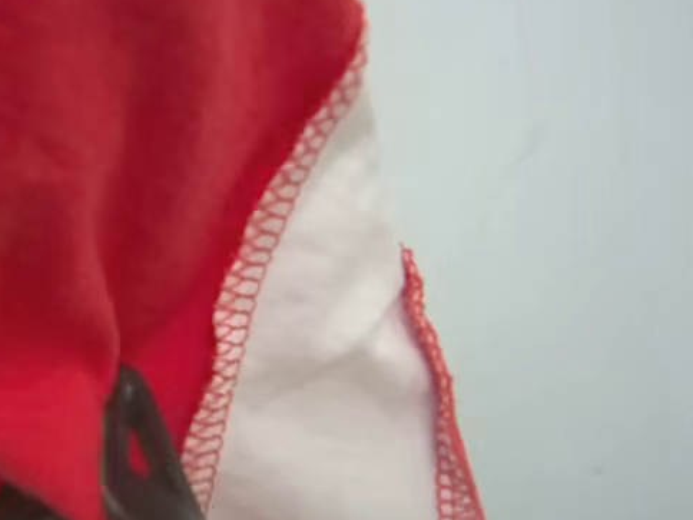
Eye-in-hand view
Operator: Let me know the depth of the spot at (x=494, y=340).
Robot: about 55.4 centimeters
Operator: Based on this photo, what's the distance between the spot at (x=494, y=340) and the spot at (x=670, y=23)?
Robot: about 21.6 centimeters
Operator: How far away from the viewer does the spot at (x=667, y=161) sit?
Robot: about 49.9 centimeters
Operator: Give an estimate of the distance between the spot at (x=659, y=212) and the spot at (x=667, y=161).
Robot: about 3.1 centimeters
